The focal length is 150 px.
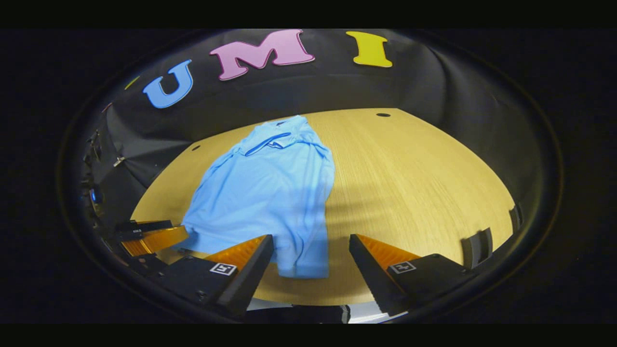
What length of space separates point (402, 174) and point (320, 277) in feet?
0.772

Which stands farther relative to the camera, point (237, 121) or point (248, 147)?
point (237, 121)

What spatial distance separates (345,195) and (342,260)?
112 millimetres

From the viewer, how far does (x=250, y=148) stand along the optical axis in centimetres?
37.6

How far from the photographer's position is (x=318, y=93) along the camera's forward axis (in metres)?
0.510

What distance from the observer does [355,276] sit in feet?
0.413

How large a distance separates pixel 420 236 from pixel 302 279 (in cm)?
16.6

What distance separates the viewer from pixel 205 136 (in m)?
0.622

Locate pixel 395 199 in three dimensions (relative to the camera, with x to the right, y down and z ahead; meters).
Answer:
(0.133, 0.026, 0.193)

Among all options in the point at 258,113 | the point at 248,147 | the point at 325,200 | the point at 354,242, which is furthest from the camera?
the point at 258,113

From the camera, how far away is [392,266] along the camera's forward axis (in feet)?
0.223

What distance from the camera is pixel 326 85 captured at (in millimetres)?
464

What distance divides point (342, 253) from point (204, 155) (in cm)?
61.5

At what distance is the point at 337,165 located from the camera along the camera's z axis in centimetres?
28.0

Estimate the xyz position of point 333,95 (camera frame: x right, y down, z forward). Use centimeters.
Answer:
(11.1, -45.3, 51.7)

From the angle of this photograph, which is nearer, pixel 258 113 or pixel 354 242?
pixel 354 242

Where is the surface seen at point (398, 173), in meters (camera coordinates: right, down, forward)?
(0.168, -0.024, 0.232)

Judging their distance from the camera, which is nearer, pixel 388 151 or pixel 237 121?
pixel 388 151

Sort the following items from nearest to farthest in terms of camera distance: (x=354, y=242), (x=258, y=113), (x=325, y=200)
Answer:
(x=354, y=242) < (x=325, y=200) < (x=258, y=113)

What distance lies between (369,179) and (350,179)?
1.36 inches

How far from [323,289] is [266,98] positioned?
0.717m

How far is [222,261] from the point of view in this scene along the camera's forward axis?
0.257 feet

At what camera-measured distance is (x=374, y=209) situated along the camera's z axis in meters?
0.190
